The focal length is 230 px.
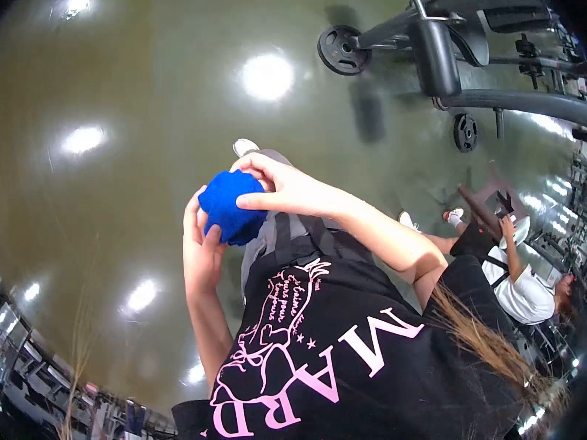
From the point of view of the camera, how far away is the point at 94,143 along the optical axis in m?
0.913

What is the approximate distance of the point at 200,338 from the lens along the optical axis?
30.1 cm

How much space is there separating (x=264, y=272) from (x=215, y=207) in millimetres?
171

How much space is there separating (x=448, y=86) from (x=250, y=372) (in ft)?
2.448

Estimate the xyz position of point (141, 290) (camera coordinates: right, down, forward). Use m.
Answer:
(-1.176, 0.559, 1.412)

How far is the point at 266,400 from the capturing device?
6.20 inches

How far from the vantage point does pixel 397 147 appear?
1293 millimetres

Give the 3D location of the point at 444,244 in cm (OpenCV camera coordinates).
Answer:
(90.3, 14.9, 112.7)

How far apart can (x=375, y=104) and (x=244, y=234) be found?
1.214 meters

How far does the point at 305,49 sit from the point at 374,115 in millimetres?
547

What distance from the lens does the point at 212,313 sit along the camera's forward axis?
12.02 inches

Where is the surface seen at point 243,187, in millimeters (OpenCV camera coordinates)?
(-57, -37, 251)

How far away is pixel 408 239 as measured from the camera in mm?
280

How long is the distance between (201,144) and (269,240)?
0.856 meters

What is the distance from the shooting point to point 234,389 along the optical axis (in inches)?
6.85

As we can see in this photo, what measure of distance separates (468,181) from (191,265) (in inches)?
83.44

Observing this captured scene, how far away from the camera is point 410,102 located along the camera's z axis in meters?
1.130

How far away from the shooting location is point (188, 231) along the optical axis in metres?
0.276
